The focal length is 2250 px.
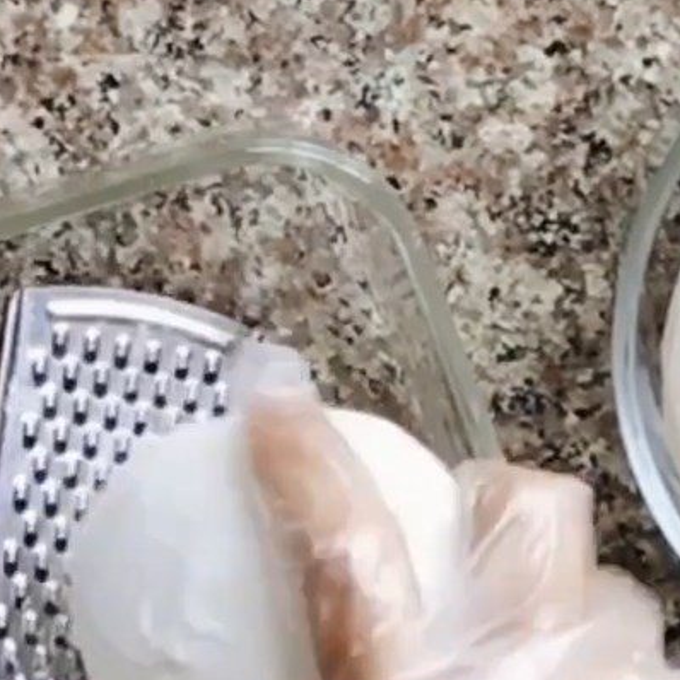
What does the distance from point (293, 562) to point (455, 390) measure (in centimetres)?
12

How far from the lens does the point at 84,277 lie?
671mm

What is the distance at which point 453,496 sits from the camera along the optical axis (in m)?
0.60

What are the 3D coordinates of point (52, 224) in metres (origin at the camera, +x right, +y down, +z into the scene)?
(-0.09, -0.03, 0.67)

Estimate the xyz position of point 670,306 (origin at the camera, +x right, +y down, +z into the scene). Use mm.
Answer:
(102, -10, 701)

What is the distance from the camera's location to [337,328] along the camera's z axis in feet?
2.26

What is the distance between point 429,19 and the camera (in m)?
0.73

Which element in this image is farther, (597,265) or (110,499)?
(597,265)

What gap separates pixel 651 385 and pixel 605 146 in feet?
0.26

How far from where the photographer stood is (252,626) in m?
0.58

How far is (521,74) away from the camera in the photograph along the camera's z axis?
726mm

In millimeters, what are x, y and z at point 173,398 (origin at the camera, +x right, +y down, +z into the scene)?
(-48, 17, 643)

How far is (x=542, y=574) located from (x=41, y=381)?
6.0 inches

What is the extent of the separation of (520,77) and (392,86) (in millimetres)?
41

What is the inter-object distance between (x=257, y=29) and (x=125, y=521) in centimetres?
19

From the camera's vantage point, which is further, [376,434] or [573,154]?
[573,154]

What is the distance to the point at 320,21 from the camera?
2.36 ft

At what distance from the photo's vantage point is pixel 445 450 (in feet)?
2.23

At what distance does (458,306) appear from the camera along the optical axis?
0.72 meters

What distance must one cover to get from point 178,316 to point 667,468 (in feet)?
0.55

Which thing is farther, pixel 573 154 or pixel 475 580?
pixel 573 154
